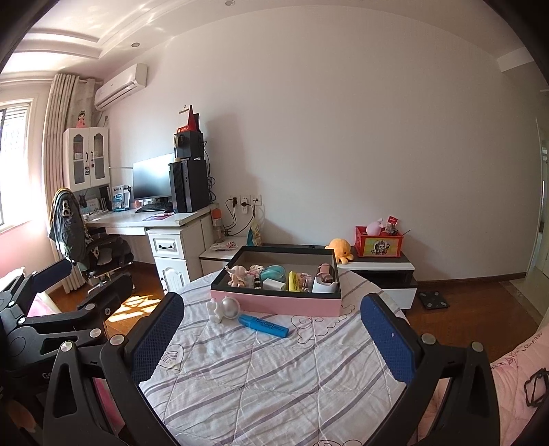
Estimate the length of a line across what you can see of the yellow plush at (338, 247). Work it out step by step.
Actual size ≈ 17.7 cm
Endpoints: (332, 240), (350, 260)
Apparent size = √((350 - 332)² + (260 - 240)²) = 27 px
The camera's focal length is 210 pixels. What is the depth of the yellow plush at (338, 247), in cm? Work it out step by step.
Distance from the camera = focal length · actual size / apparent size = 210 · 17.7 / 27 = 137.7 cm
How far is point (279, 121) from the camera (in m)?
1.42
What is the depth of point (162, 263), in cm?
133.8
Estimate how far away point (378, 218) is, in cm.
147.3
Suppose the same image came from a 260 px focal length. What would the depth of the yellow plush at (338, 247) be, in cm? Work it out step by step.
Distance from the camera = focal length · actual size / apparent size = 260 · 17.7 / 27 = 170.4 cm
